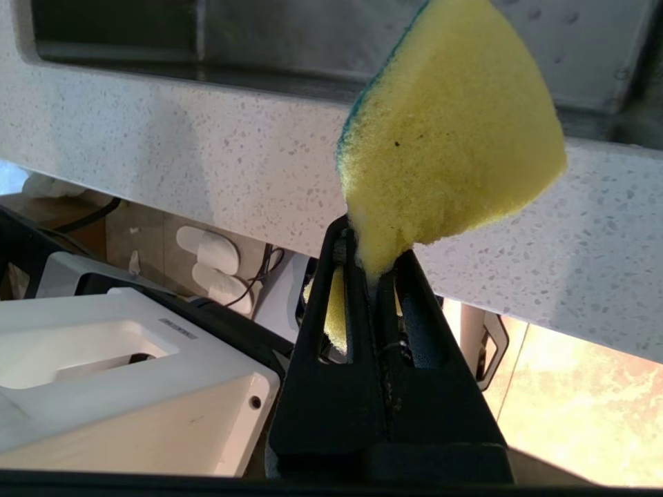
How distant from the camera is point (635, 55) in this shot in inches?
14.92

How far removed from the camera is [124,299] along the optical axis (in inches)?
16.24

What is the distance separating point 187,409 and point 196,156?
18.2 centimetres

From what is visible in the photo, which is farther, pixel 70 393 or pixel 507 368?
pixel 507 368

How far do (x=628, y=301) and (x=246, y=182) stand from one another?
0.240 metres

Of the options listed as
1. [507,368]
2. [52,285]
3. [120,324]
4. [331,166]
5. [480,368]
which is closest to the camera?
[331,166]

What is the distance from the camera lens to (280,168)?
29.9cm

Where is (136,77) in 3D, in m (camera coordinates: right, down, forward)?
(-0.149, -0.131, 0.335)

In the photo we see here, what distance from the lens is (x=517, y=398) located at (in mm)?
1173

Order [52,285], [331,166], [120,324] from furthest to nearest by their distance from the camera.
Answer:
[52,285], [120,324], [331,166]

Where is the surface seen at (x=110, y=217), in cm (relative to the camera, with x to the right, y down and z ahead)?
(-85.5, -12.0, 169.2)

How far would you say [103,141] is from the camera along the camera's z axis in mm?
367

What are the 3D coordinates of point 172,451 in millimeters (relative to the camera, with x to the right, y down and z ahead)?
(-112, 142, 307)

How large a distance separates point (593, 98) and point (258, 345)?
0.383 m

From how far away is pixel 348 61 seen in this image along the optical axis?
0.466m

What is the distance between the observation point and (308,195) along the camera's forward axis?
11.61 inches

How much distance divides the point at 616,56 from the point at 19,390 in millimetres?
500

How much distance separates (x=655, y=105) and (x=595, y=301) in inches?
6.61

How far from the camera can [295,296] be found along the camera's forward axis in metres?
1.111

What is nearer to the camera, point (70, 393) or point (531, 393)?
point (70, 393)

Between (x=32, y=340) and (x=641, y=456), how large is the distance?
129.9 cm

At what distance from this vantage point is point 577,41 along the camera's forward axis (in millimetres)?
390
